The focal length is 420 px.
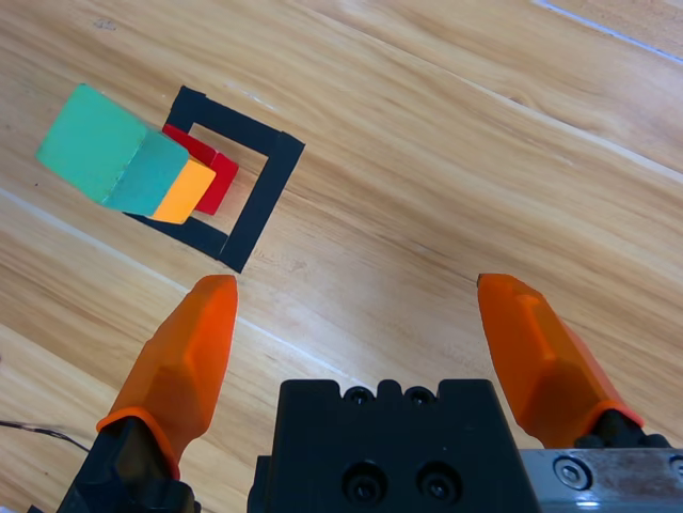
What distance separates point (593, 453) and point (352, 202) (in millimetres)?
232

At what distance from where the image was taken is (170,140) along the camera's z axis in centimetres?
19.9

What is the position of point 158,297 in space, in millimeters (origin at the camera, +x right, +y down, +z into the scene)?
(-133, 23, 303)

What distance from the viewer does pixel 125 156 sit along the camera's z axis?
0.592 ft

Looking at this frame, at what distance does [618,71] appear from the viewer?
0.895ft

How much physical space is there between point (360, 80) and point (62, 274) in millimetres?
261

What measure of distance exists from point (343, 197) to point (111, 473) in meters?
0.239

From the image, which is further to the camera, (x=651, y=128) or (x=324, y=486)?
(x=651, y=128)

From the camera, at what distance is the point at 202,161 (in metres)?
0.259

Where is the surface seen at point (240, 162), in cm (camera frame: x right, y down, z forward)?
(-7.2, -7.3, 29.9)

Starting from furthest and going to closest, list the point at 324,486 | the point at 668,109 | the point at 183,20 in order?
the point at 183,20
the point at 668,109
the point at 324,486

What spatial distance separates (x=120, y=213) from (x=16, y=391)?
0.158 metres

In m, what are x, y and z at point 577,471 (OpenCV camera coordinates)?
(0.042, 0.037, 0.074)

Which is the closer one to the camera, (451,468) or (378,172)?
(451,468)

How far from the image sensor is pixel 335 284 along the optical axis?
0.955 feet

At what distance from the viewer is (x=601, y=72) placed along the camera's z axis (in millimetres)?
274

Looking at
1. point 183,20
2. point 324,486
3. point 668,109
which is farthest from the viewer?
point 183,20

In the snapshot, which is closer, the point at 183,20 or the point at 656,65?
the point at 656,65

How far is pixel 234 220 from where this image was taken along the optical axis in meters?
0.299

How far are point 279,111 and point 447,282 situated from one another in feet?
0.551

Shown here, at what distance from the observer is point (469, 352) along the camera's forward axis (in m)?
0.282

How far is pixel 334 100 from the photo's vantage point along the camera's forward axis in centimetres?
29.2

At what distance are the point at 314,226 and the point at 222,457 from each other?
17.8cm
